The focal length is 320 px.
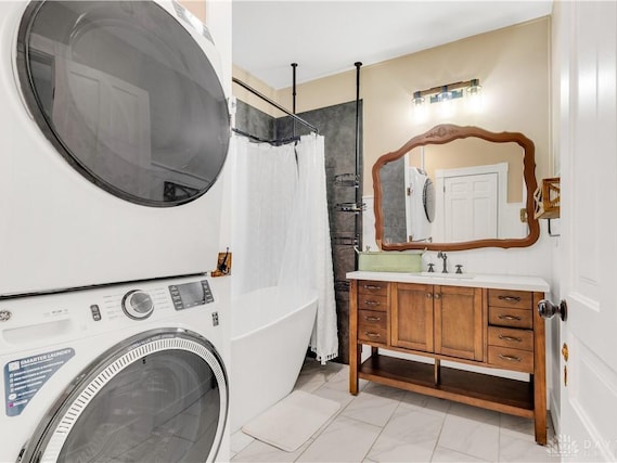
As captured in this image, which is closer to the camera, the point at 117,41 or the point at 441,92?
the point at 117,41

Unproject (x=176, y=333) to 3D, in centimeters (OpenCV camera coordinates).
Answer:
(-36, 28, 90)

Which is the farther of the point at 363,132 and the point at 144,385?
the point at 363,132

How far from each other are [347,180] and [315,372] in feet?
5.69

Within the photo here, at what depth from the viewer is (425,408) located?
213cm

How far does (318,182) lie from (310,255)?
2.02 ft

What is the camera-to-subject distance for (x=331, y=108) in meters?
3.07

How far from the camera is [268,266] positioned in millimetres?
2539

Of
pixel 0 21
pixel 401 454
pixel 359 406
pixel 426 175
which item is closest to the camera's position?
pixel 0 21

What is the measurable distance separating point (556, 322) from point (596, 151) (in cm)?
181

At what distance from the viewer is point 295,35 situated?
2.47 metres

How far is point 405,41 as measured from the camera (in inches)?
99.7

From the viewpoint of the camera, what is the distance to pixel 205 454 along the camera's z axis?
3.29ft

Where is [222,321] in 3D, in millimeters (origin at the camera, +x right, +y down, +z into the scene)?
(-290, 307, 1103)

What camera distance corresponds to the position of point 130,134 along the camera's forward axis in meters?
0.80

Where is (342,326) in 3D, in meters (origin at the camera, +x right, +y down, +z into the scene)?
(0.31, 0.87, 2.92)

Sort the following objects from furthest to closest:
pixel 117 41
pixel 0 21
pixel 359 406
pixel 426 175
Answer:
1. pixel 426 175
2. pixel 359 406
3. pixel 117 41
4. pixel 0 21

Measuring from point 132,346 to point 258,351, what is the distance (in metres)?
1.27

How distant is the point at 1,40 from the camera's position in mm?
600

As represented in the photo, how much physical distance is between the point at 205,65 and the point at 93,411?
0.98 metres

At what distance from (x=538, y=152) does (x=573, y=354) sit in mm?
1880

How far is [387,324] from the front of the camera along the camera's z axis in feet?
7.36

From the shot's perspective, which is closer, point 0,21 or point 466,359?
point 0,21
